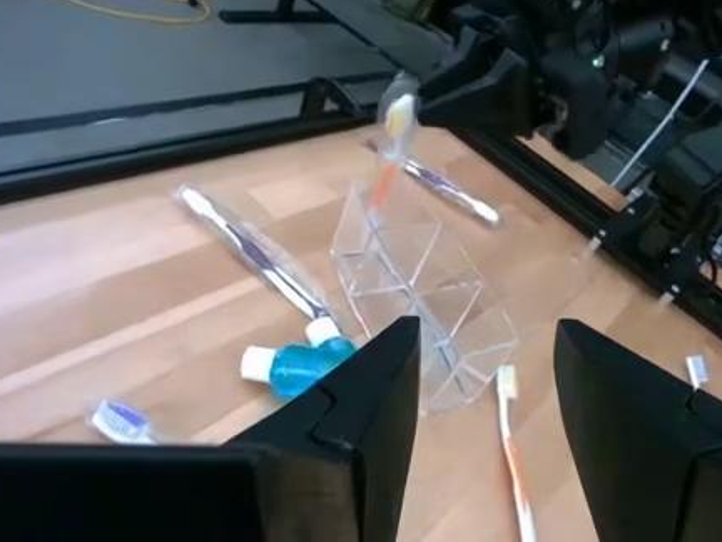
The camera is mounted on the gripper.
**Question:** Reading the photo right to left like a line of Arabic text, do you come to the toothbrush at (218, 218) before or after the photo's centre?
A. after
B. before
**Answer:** A

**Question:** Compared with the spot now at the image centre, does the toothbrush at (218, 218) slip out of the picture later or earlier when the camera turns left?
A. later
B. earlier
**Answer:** A

